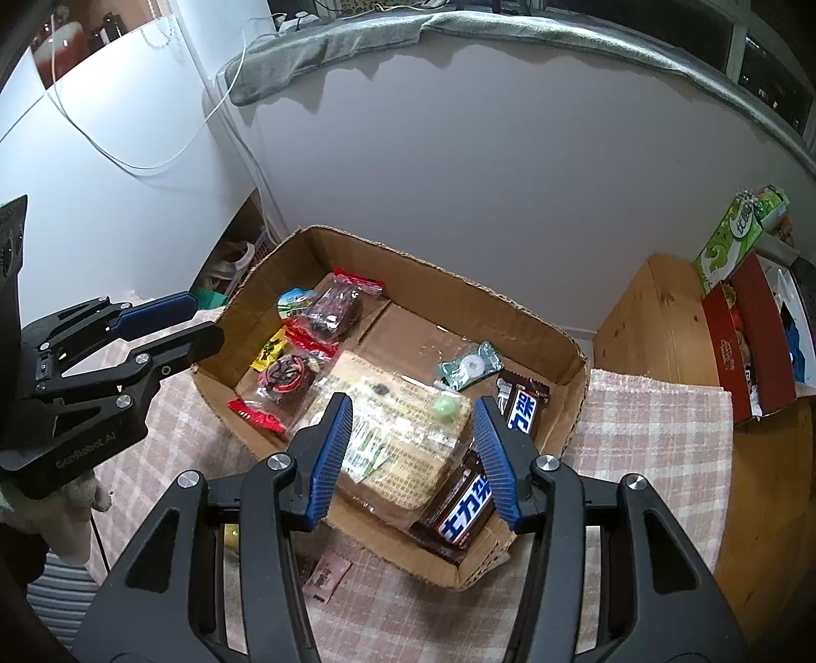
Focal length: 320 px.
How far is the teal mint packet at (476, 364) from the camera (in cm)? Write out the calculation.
True size ≈ 4.6 cm
Opposite edges: (443, 380), (498, 354)
Apparent size = √((498 - 443)² + (380 - 354)²) = 61 px
Depth = focal length × true size / apparent size = 320 × 4.6 / 61 = 24.1 cm
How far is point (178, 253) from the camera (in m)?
0.48
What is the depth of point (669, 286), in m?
0.51
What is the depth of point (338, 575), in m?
0.17
